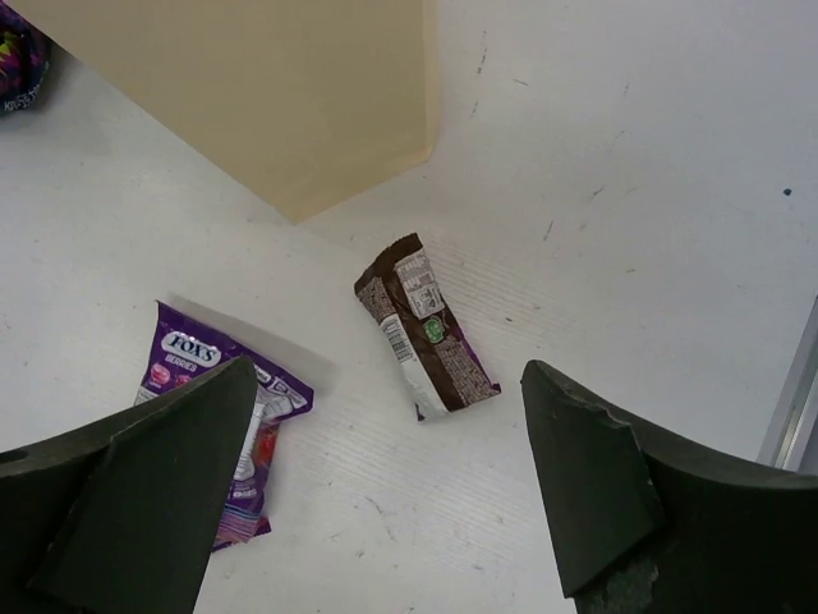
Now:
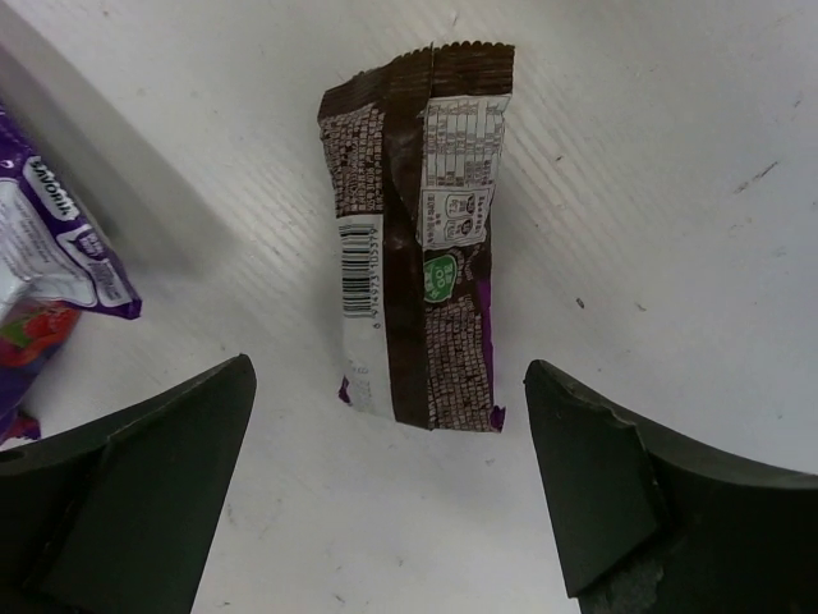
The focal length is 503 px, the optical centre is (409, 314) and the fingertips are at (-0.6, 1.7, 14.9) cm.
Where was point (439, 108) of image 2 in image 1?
[399, 264]
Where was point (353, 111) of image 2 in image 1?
[368, 283]
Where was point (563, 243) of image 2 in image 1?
[484, 297]
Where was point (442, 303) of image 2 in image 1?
[440, 341]
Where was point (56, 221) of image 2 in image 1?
[264, 383]
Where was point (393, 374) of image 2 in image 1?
[433, 381]
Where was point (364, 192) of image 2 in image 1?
[385, 307]
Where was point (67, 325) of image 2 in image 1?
[273, 444]
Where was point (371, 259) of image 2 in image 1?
[400, 332]
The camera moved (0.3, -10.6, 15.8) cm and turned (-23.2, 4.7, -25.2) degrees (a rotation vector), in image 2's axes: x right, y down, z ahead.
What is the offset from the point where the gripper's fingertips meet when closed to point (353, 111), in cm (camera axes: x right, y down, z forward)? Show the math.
Match in image 1: (368, 283)
Lens distortion: small
Corrected for the turn = (368, 283) rotated by (23.2, -4.7, 25.2) degrees = (387, 39)
Parallax in y = 39 - 111 = -72 px
Pixels from centre = 39 - 314 = -275 px
Depth = (focal length * move down - pixels from centre * move ahead) / parallax = (503 * (-10.6) - (-275) * 15.8) / (-72) = (-5331.8 - (-4345)) / (-72) = -986.8 / (-72) = 13.7 cm
Right of the camera = (x - centre x) * depth / focal length = (353 - 409) * 13.7 / 503 = -1.5 cm
Down from the camera = (y - centre y) * depth / focal length = (111 - 314) * 13.7 / 503 = -5.5 cm
Offset = (right, down, depth) - fingertips = (-1.5, -5.5, 13.7) - (-0.6, 1.7, 14.9) = (-0.9, -7.2, -1.2) cm
Would the fingertips close on that exact spot? no
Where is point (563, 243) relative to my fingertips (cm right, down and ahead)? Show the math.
Match in image 1: (484, 297)
Lens distortion: small
Corrected for the turn = (484, 297) rotated by (23.2, -4.7, 25.2) degrees = (495, 115)
Parallax in y = 115 - 243 = -128 px
Pixels from centre = 115 - 314 = -199 px
Depth = (focal length * move down - pixels from centre * move ahead) / parallax = (503 * (-10.6) - (-199) * 15.8) / (-128) = (-5331.8 - (-3144.2)) / (-128) = -2187.6 / (-128) = 17.1 cm
Right of the camera = (x - centre x) * depth / focal length = (563 - 409) * 17.1 / 503 = 5.2 cm
Down from the camera = (y - centre y) * depth / focal length = (243 - 314) * 17.1 / 503 = -2.4 cm
Offset = (right, down, depth) - fingertips = (5.2, -2.4, 17.1) - (-0.6, 1.7, 14.9) = (5.8, -4.1, 2.2) cm
Would the fingertips close on that exact spot? no
